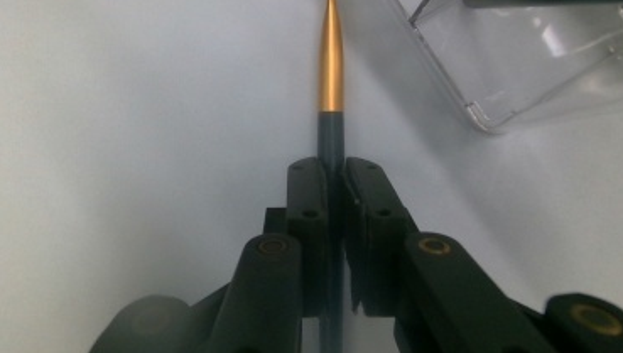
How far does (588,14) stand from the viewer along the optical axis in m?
0.11

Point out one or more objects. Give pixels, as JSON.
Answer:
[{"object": "clear box", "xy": [525, 58]}]

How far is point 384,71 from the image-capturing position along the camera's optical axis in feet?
0.36

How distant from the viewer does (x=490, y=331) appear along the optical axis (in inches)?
1.95

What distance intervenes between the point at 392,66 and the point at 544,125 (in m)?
0.05

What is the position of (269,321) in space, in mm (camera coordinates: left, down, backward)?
(6, 20, -51)

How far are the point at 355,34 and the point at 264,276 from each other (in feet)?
0.27

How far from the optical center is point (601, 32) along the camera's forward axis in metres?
0.11

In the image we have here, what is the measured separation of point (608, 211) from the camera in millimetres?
111

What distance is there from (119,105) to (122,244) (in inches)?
1.68

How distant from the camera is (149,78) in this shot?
11.0 centimetres

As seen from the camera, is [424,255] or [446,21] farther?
[446,21]

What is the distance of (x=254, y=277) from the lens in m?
0.06

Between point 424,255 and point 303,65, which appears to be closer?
point 424,255

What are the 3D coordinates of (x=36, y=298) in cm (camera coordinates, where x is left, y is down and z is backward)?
(8.5, 3.8, -11.0)

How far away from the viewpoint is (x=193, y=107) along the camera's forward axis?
4.34 inches

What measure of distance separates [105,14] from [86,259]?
0.08 meters
